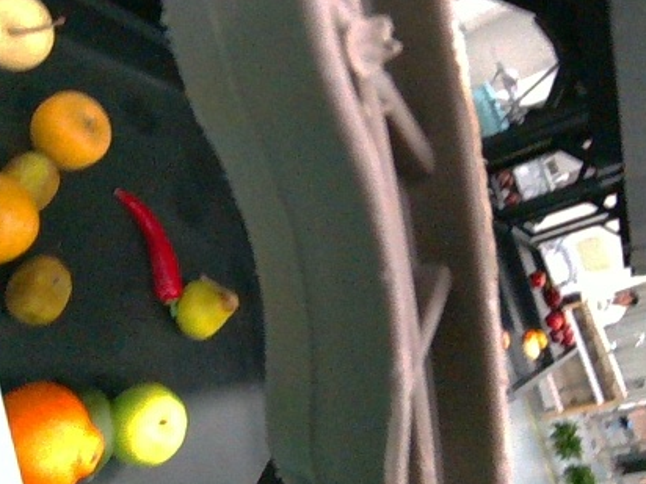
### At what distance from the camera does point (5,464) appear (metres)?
Roughly 0.201 m

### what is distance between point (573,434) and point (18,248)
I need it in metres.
Roughly 0.482 m

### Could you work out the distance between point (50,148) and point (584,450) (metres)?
Roughly 0.572 m

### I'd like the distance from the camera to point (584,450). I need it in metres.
Roughly 0.083 m

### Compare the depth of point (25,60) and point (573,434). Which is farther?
Point (25,60)

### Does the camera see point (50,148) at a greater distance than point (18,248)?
Yes

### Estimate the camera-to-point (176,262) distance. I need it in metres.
Roughly 0.687 m

